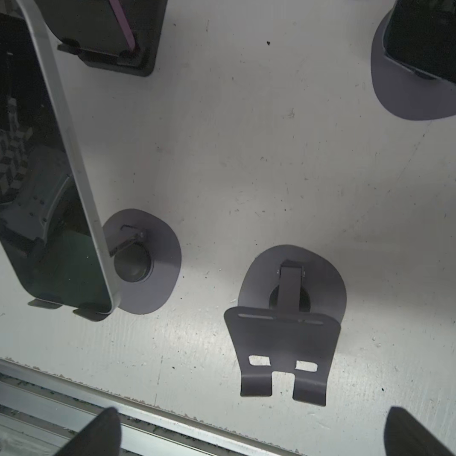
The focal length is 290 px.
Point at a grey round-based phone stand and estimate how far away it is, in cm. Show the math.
Position in the image: (419, 97)
Opposite edges: (372, 45), (449, 115)
Apparent size = sqrt((449 - 372)**2 + (115 - 45)**2) = 104 px
Actual size ~ 7.3 cm
Distance = focal length * actual size / apparent size = 290 * 7.3 / 104 = 20.4 cm
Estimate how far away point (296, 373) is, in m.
0.175
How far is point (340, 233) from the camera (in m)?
0.220
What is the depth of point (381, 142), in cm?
21.2
